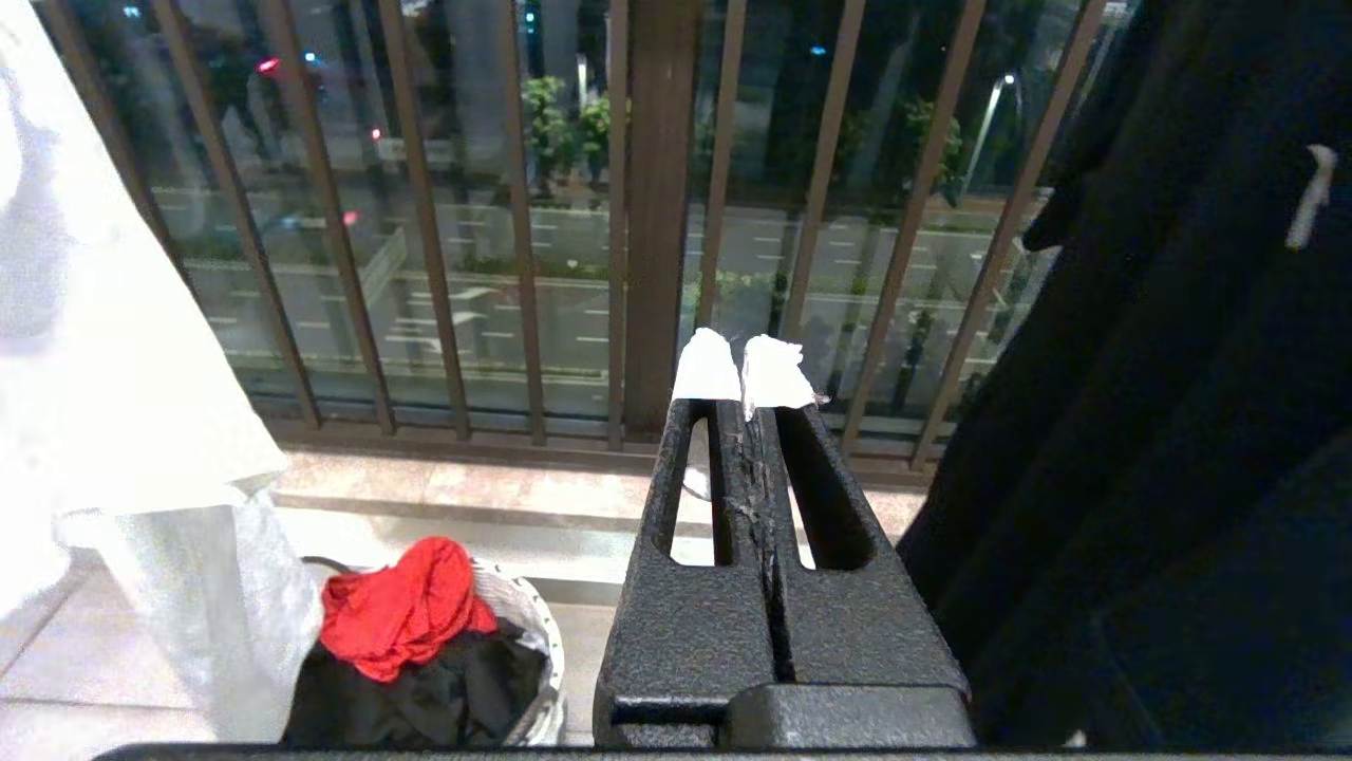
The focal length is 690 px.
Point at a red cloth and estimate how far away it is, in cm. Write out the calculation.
Position in the image: (401, 607)
Edges: (382, 568), (423, 663)
Span in pixels = sqrt((423 - 382)^2 + (663 - 568)^2) = 103 px
Real span: about 12.8 cm
Depth = focal length * real span / span in pixels = 690 * 12.8 / 103 = 85.7 cm
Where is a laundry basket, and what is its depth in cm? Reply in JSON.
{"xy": [533, 634], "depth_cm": 84.3}
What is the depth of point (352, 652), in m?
0.809
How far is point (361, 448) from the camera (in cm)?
112.6
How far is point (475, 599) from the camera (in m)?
0.884
